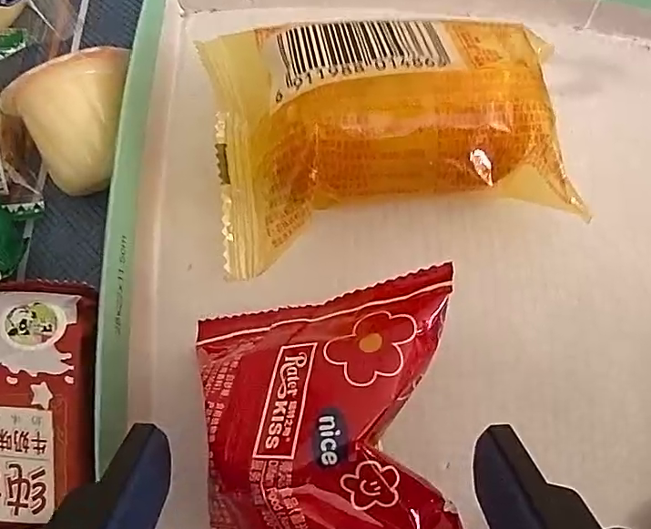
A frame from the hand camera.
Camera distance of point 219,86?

Approximately 14.6 centimeters.

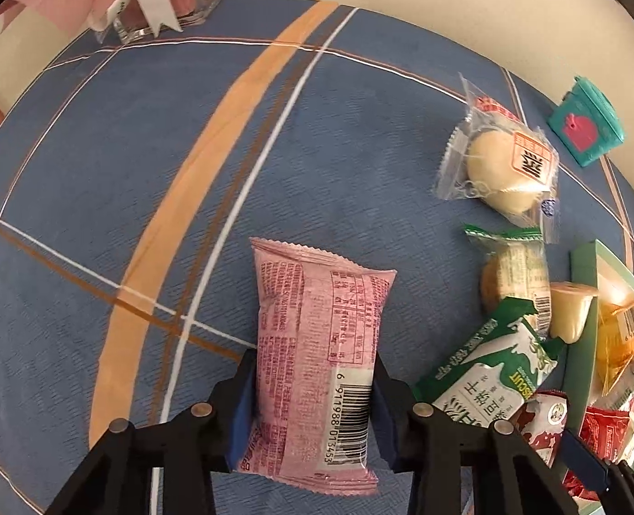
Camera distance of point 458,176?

Approximately 14.4 centimeters.

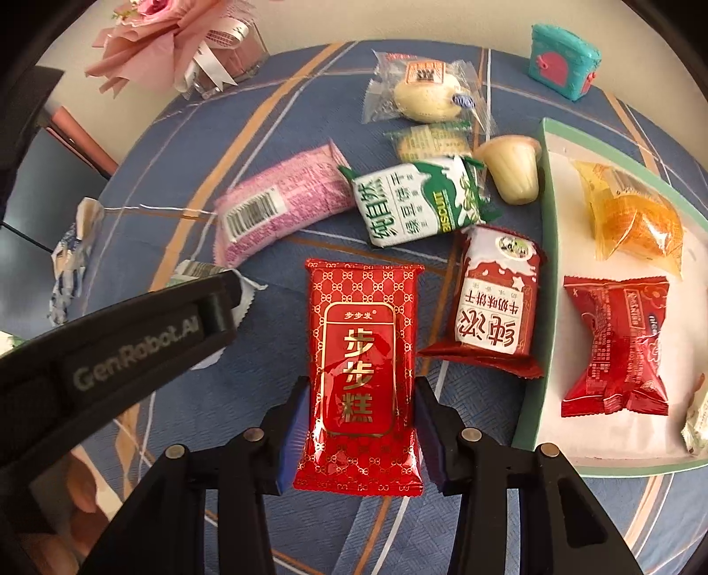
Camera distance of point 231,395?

Approximately 15.0 centimeters.

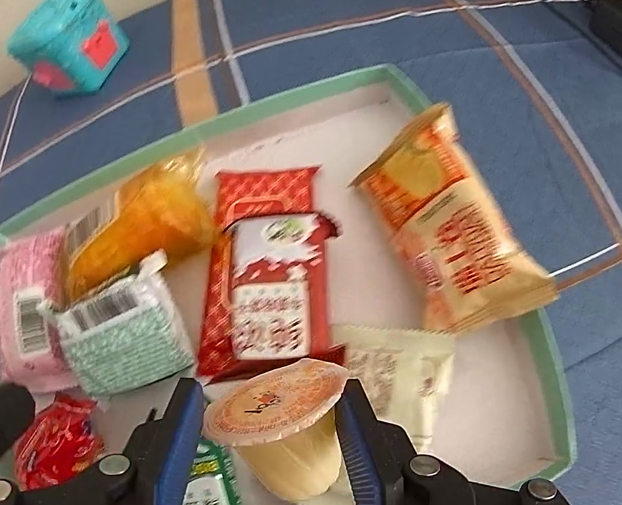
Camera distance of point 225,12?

Approximately 31.3 centimeters.

